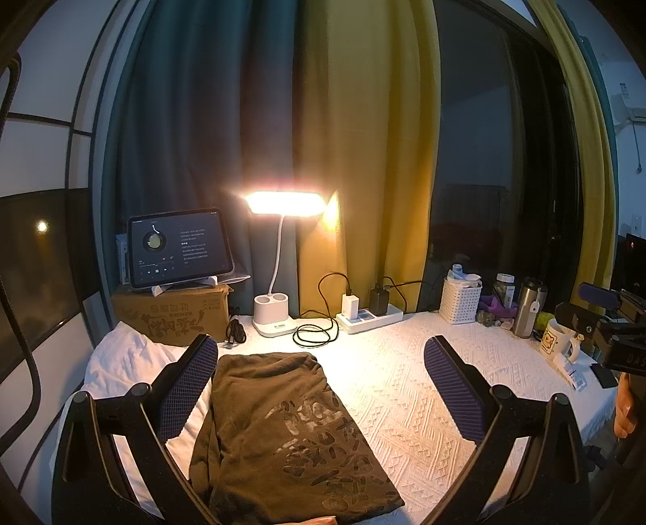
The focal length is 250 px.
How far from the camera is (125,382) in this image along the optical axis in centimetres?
27.2

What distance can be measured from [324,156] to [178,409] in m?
0.536

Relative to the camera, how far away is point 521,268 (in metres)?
0.798

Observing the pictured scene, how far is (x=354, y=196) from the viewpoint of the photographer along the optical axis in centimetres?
56.7

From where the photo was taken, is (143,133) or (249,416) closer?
(249,416)

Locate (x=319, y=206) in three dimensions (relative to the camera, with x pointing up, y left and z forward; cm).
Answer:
(13.5, 0.4, 55.2)

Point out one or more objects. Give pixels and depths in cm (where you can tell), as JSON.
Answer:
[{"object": "white basket", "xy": [460, 303], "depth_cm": 62.4}, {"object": "white crumpled cloth", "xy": [121, 364], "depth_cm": 29.3}, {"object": "dark olive-brown garment", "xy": [282, 428], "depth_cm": 29.2}, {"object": "steel flask", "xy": [529, 307], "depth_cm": 48.4}, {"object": "mug", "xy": [559, 343]}, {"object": "tablet", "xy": [177, 255], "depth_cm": 48.6}]

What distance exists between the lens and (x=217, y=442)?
24.7 centimetres

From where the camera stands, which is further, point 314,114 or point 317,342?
point 317,342

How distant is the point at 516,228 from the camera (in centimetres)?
84.8

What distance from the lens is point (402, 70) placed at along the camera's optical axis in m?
0.463

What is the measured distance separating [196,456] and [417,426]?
33.4 centimetres

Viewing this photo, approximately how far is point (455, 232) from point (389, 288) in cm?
31.7

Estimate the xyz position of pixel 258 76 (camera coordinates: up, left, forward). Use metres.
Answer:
(0.427, 0.141, 0.425)

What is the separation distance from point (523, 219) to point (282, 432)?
1251mm

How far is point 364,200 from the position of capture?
588 millimetres

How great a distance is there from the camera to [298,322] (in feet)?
2.162

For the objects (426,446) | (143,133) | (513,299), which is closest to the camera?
(426,446)
